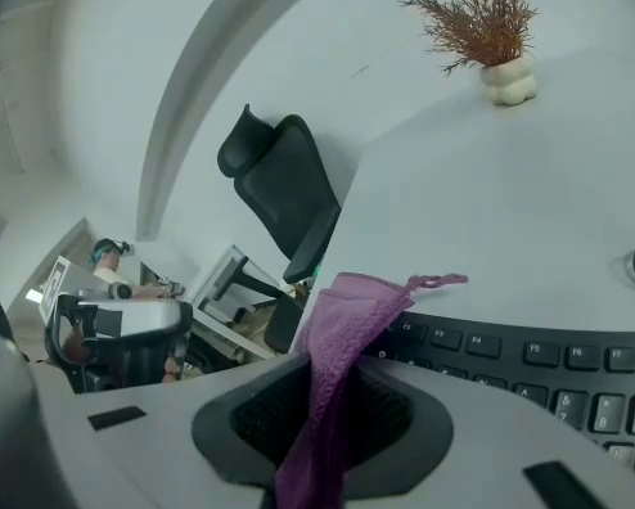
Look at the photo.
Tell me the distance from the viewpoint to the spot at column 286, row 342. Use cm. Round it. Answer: 67 cm
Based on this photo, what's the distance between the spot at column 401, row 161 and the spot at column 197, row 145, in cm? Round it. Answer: 101 cm
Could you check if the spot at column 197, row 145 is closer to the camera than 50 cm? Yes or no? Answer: No
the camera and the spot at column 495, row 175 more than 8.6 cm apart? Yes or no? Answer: Yes
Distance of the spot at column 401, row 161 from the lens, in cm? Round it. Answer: 34 cm
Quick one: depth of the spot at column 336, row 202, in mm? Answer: 705 mm
